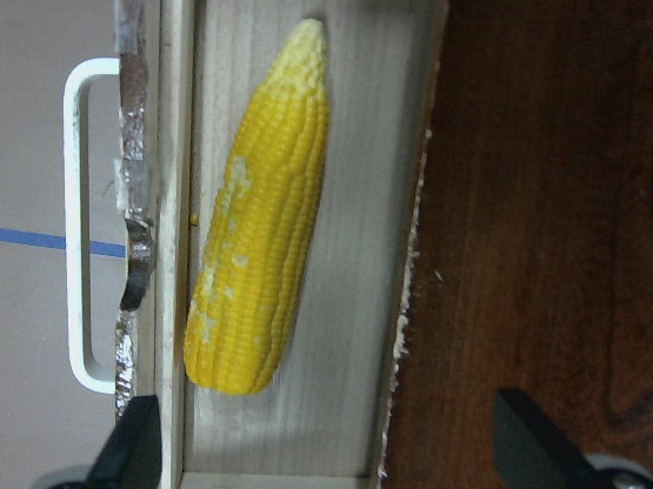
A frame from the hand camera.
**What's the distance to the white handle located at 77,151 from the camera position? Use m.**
Depth: 0.274 meters.

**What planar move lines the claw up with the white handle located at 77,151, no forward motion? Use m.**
0.115 meters to the left and 0.073 meters up should do it.

